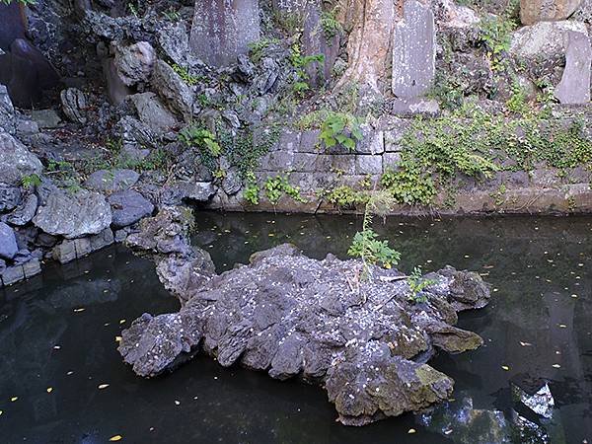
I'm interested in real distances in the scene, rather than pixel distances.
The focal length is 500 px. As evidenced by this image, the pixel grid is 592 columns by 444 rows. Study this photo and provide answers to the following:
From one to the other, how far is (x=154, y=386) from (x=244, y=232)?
4429 mm

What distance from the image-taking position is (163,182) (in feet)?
31.6

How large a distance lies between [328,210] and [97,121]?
589 cm

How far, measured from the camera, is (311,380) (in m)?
4.24

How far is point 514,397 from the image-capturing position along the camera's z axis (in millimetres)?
3965

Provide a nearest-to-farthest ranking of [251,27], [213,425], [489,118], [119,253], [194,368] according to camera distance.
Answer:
[213,425], [194,368], [119,253], [489,118], [251,27]

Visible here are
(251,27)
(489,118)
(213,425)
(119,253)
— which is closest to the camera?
(213,425)

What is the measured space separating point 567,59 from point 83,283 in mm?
9935

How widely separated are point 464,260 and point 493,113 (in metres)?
4.48

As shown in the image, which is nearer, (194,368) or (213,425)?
(213,425)

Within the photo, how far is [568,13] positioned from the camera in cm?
1081

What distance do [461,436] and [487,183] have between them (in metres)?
6.40

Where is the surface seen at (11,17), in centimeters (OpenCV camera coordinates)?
(-749, -539, 1312)

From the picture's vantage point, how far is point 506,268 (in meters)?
6.50

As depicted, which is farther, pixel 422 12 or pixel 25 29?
pixel 25 29

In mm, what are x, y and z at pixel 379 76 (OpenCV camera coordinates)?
(1786, -3117, 10672)

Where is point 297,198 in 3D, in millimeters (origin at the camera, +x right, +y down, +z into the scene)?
(28, -443, 9523)

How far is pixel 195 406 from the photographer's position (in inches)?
159

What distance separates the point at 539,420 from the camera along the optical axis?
371 centimetres

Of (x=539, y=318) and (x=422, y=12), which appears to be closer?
(x=539, y=318)

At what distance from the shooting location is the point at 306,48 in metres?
11.5

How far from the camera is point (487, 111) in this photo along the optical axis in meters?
9.95

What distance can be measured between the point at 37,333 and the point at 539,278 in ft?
19.2
